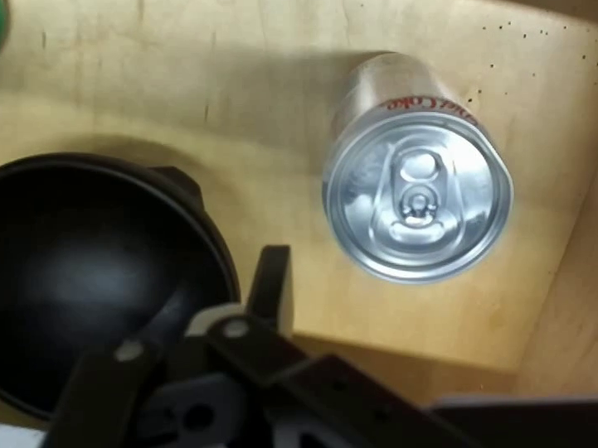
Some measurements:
**What's the depth to point (402, 363)? [m] Just the number.**
0.310

**Point (346, 136) vs point (95, 371), which is nearer the lens?**
point (95, 371)

**i need the depth for point (540, 306)
[m] Just the number.**
0.297

**Is point (580, 218) or point (162, 185) the nearer one?**
point (162, 185)

